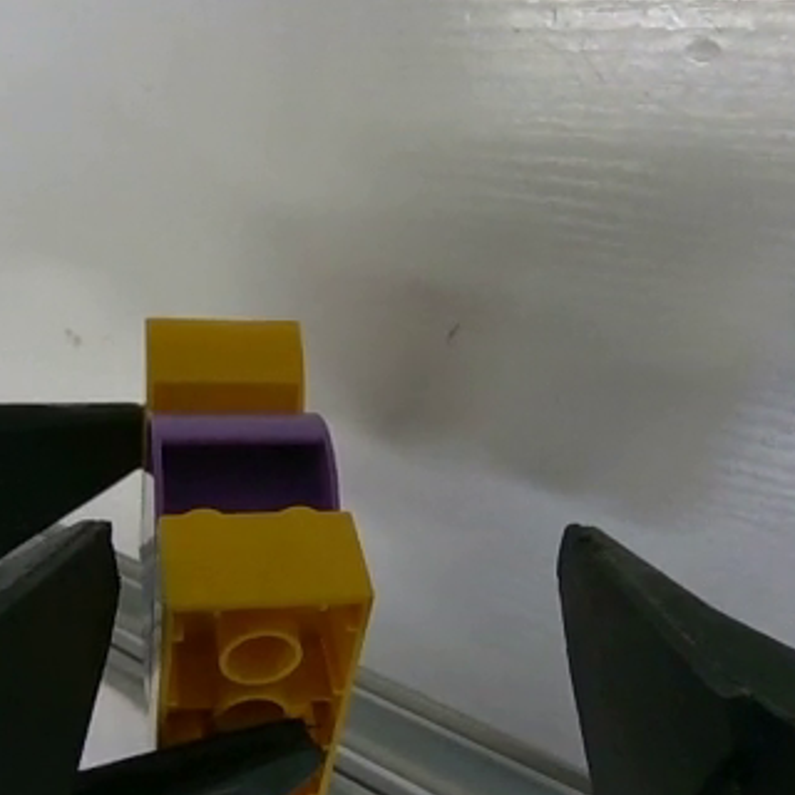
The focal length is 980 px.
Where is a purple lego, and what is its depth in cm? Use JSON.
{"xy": [232, 465], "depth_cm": 17.5}
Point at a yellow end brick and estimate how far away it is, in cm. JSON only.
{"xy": [209, 366], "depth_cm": 19.5}
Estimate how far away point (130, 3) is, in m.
0.265
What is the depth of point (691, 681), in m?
0.089
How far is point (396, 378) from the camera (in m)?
0.245
